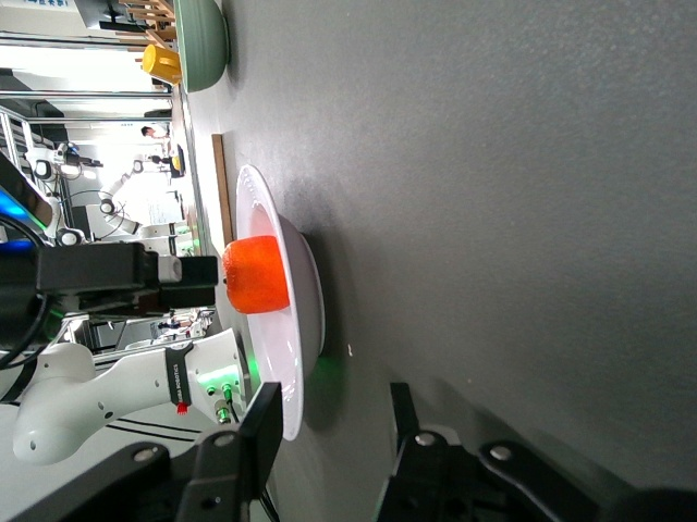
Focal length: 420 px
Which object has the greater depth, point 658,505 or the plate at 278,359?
plate at 278,359
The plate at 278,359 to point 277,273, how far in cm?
10.6
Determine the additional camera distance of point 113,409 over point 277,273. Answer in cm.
45.5
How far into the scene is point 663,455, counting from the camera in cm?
9.1
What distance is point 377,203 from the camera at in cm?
20.4
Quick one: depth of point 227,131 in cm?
63.8
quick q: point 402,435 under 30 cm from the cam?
yes
